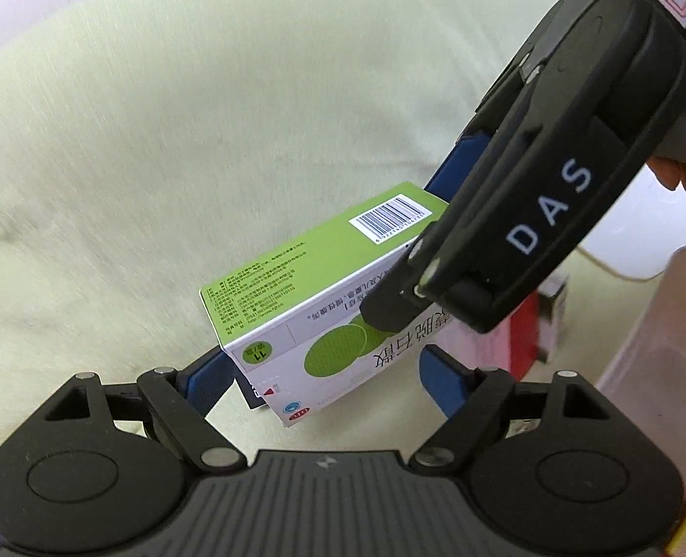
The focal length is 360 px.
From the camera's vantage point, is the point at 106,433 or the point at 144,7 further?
the point at 144,7

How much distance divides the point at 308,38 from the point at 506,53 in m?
0.237

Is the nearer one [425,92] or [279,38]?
[279,38]

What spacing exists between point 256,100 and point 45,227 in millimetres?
215

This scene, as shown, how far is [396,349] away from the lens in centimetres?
17.1

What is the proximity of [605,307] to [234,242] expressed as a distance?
0.365m

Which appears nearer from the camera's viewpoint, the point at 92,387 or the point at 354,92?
the point at 92,387

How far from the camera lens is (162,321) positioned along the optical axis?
0.322 m

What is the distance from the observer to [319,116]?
284 millimetres

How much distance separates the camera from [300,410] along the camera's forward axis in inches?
6.49

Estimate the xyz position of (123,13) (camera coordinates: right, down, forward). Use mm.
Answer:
(-176, -213, 193)

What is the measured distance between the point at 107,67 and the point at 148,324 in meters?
0.238

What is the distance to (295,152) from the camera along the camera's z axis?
0.290 metres

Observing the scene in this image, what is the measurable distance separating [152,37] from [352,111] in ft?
0.598

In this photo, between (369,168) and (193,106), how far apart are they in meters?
0.165

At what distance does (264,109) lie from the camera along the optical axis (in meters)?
0.264

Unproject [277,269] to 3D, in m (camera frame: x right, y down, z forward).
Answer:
(-0.026, -0.004, 0.145)

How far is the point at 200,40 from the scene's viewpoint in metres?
0.221

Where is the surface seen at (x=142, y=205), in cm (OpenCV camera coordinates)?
(-16.3, -5.9, 26.1)

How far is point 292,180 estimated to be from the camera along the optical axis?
0.302 meters

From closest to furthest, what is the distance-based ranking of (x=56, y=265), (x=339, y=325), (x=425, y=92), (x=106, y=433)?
(x=106, y=433), (x=339, y=325), (x=56, y=265), (x=425, y=92)

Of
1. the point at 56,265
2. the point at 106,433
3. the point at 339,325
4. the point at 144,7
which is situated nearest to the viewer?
the point at 106,433

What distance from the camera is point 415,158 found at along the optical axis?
13.35 inches
